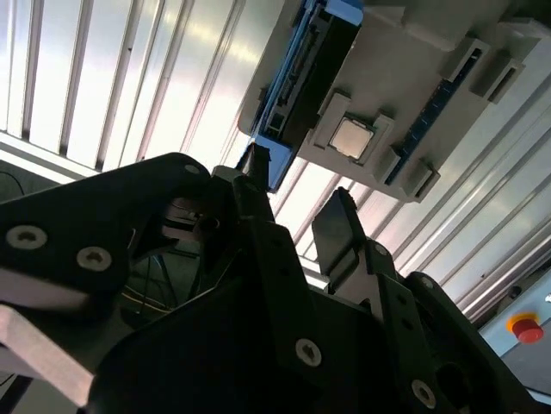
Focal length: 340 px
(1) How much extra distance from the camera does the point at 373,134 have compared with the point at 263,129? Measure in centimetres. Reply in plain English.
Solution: Compared with the point at 263,129, the point at 373,134 is farther from the lens by 14.0 centimeters.
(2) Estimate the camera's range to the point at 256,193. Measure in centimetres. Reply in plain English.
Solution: Measured from the camera, the point at 256,193 is 11.2 centimeters away.
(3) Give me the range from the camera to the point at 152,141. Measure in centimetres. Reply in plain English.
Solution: The range from the camera to the point at 152,141 is 36.0 centimeters.
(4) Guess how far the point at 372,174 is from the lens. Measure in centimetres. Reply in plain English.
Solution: The z-distance from the camera to the point at 372,174 is 35.6 centimeters.
